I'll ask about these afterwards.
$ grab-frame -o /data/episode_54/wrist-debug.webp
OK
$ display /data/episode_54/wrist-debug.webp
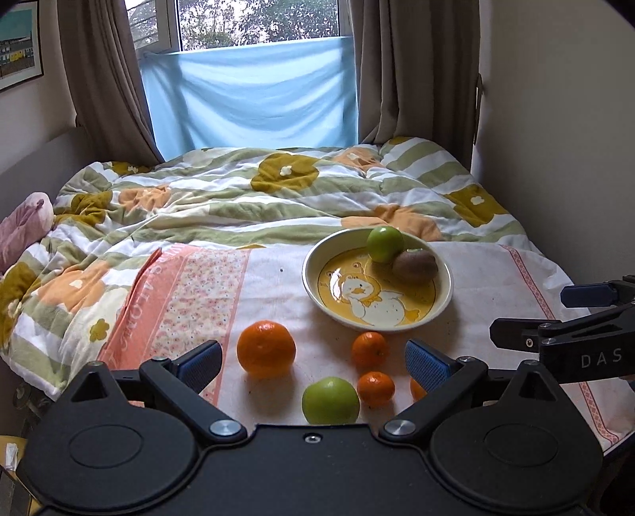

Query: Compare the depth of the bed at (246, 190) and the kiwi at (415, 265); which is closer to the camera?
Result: the kiwi
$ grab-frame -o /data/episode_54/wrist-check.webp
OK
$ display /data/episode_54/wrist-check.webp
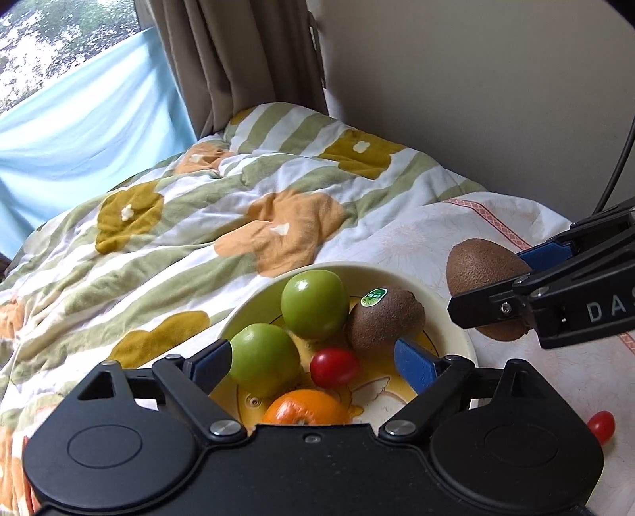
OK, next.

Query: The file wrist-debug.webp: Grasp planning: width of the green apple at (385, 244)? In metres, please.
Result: around 0.056 meters
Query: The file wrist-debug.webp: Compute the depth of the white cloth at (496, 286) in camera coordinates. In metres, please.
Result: around 0.391 meters
